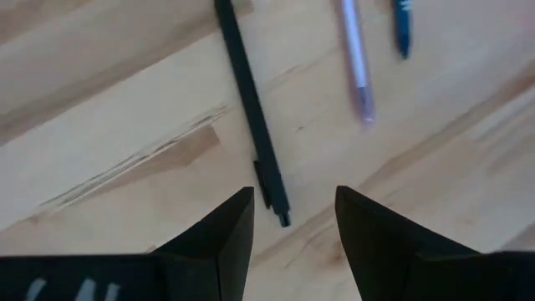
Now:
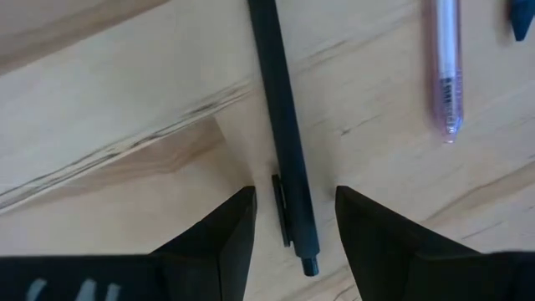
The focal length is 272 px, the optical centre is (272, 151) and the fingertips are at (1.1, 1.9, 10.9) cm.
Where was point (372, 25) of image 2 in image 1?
[310, 56]
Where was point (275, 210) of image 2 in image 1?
[257, 184]
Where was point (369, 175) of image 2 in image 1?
[320, 156]
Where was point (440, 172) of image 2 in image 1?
[366, 150]
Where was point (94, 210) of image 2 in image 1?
[133, 195]
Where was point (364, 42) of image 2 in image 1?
[306, 68]
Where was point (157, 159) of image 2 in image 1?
[174, 157]
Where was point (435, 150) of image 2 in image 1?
[362, 135]
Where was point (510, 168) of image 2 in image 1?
[412, 144]
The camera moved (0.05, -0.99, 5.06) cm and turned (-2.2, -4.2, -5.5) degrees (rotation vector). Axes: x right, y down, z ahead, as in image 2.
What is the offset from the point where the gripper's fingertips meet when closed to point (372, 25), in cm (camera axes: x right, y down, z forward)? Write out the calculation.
In image 1: (310, 56)
Lens distortion: small
Without the rotation = (310, 56) rotated by (2.2, 4.2, 5.5) degrees = (341, 48)
Parallax in x = 341 - 372 = -31 px
Pixels from centre = 341 - 272 = 69 px
Depth = (focal length * move right - pixels from centre * move ahead) / parallax = (272 * 0.05 - 69 * 5.06) / (-31) = (13.6 - 349.14) / (-31) = -335.54 / (-31) = 10.8 cm
Right of the camera = (x - centre x) * depth / focal length = (372 - 272) * 10.8 / 272 = 4.0 cm
Down from the camera = (y - centre y) * depth / focal length = (25 - 151) * 10.8 / 272 = -5.0 cm
From the fingertips = (right, down, depth) - fingertips = (4.0, -5.0, 10.8) - (1.1, 1.9, 10.9) = (2.9, -6.9, -0.1) cm
Would the fingertips close on that exact spot? no
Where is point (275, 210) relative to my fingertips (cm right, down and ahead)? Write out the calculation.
In image 1: (257, 184)
Lens distortion: small
Without the rotation = (257, 184) rotated by (2.2, 4.2, 5.5) degrees = (274, 173)
Parallax in y = 173 - 210 = -37 px
Pixels from centre = 173 - 151 = 22 px
Depth = (focal length * move down - pixels from centre * move ahead) / parallax = (272 * (-0.99) - 22 * 5.06) / (-37) = (-269.28 - 111.32) / (-37) = -380.6 / (-37) = 10.3 cm
Right of the camera = (x - centre x) * depth / focal length = (275 - 272) * 10.3 / 272 = 0.1 cm
Down from the camera = (y - centre y) * depth / focal length = (210 - 151) * 10.3 / 272 = 2.2 cm
From the fingertips = (right, down, depth) - fingertips = (0.1, 2.2, 10.3) - (1.1, 1.9, 10.9) = (-1.0, 0.3, -0.6) cm
Would the fingertips close on that exact spot? yes
